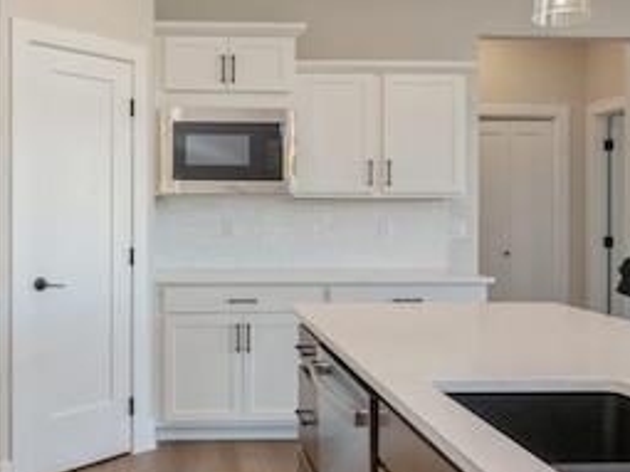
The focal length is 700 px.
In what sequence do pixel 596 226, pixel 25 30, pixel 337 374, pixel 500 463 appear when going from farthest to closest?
1. pixel 596 226
2. pixel 25 30
3. pixel 337 374
4. pixel 500 463

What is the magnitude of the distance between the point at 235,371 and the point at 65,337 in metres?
0.97

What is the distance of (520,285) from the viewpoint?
6180 mm

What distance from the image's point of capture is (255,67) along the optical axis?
397 cm

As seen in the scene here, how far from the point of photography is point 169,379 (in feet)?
12.2

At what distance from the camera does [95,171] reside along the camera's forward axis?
3.34 meters

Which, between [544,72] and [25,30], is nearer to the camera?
[25,30]

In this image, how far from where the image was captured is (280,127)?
399cm

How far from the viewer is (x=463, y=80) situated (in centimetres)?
438

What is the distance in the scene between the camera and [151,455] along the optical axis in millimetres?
3565

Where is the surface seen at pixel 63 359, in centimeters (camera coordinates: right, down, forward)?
(-121, 58, 321)

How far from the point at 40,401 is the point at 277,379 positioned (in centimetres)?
127

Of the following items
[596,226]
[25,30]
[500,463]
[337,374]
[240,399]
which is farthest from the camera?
[596,226]

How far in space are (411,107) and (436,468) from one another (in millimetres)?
3274

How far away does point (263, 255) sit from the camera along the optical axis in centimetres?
441

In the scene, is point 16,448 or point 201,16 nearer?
point 16,448

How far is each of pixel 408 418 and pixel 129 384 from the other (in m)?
2.50

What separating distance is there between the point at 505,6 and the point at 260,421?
10.1ft

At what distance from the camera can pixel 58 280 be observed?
125 inches

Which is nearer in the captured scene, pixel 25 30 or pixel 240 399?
pixel 25 30

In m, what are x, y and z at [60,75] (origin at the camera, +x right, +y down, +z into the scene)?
(-1.22, -0.77, 3.17)

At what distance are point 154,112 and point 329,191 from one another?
1138 millimetres

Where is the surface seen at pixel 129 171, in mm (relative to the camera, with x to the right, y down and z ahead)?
(-965, -332, 3485)
